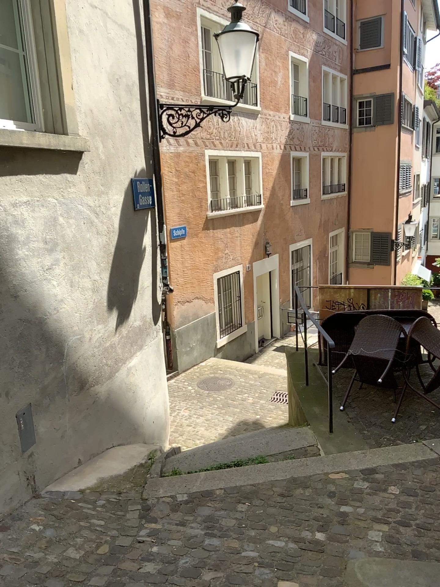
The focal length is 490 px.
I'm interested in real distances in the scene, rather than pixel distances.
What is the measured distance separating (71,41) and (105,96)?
58 cm

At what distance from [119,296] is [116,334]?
14.4 inches

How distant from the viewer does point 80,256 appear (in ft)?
12.7

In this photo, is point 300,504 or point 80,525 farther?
point 300,504

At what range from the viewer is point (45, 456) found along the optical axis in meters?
3.47

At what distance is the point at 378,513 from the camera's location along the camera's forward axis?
307cm

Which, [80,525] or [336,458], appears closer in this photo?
[80,525]

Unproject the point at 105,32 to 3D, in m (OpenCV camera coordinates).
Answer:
(-0.99, -2.23, 4.20)

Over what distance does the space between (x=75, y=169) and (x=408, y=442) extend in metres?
3.45

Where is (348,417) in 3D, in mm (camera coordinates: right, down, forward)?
(1259, 1240, 4812)

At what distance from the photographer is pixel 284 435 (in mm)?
4379

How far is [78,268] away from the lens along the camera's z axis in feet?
12.6

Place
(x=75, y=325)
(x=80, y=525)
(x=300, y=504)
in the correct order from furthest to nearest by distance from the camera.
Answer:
1. (x=75, y=325)
2. (x=300, y=504)
3. (x=80, y=525)

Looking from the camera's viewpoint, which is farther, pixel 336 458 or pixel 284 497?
pixel 336 458

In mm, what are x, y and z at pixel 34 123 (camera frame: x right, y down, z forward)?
(-1335, -1201, 3486)

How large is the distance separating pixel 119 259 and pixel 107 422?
4.91ft

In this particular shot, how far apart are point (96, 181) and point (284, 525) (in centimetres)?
295

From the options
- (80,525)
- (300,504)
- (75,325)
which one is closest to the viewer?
(80,525)

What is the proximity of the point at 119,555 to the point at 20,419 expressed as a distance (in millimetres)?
1092

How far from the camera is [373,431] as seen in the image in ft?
14.4

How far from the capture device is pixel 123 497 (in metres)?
3.40

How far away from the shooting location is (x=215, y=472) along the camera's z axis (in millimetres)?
3816

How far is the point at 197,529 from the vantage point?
9.76ft
